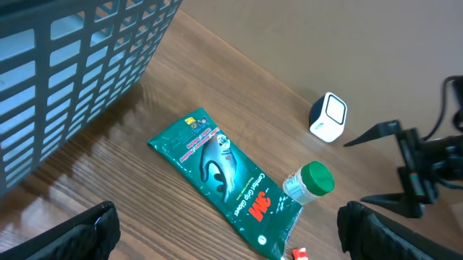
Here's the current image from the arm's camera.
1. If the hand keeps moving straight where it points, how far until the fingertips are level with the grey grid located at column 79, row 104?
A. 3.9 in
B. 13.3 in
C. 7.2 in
C
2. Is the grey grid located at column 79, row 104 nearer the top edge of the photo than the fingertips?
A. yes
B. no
A
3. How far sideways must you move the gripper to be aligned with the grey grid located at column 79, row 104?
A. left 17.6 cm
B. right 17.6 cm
A
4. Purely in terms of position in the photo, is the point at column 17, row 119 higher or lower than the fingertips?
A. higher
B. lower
A
